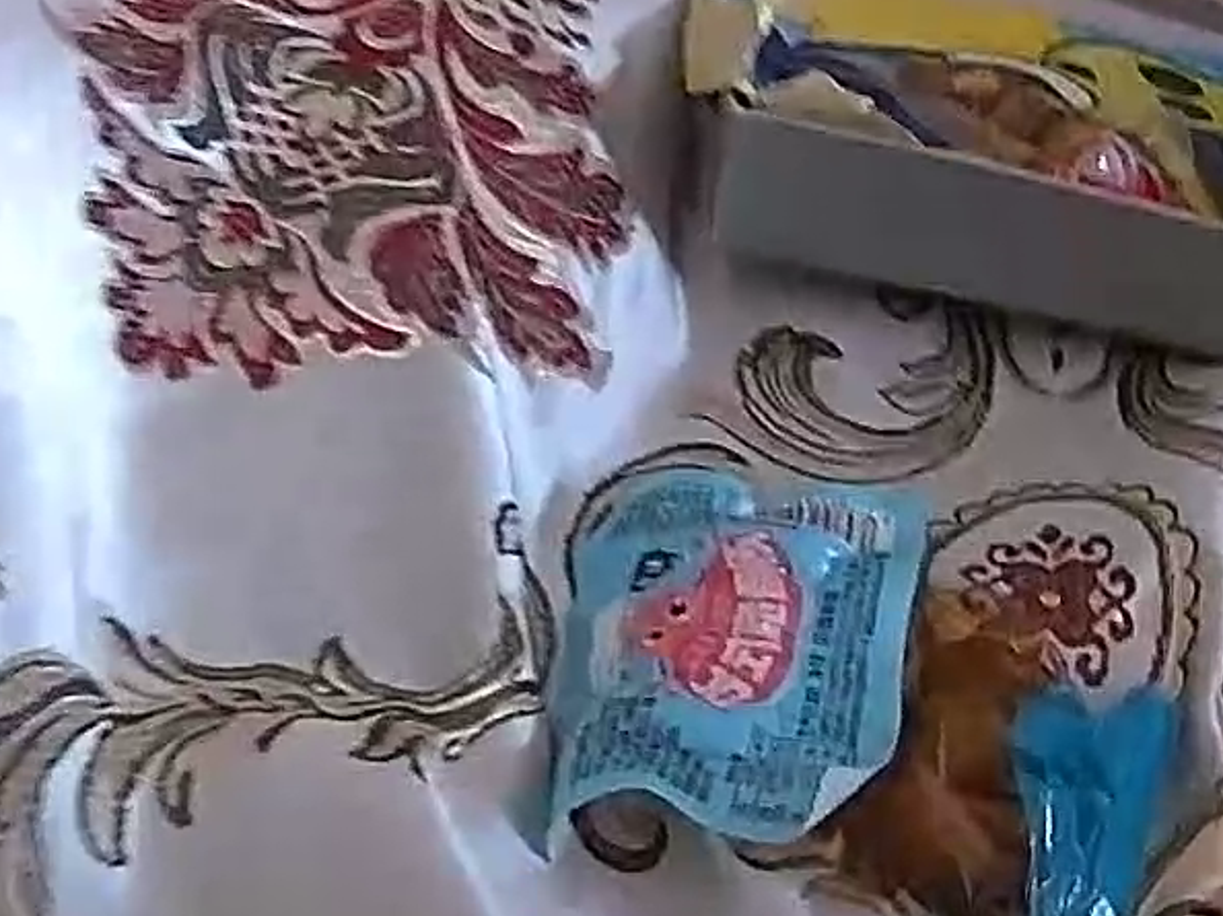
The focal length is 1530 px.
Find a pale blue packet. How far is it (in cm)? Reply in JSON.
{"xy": [727, 672], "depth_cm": 25.2}
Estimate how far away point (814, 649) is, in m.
0.257
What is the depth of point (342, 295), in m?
0.294
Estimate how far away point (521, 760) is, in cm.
25.1
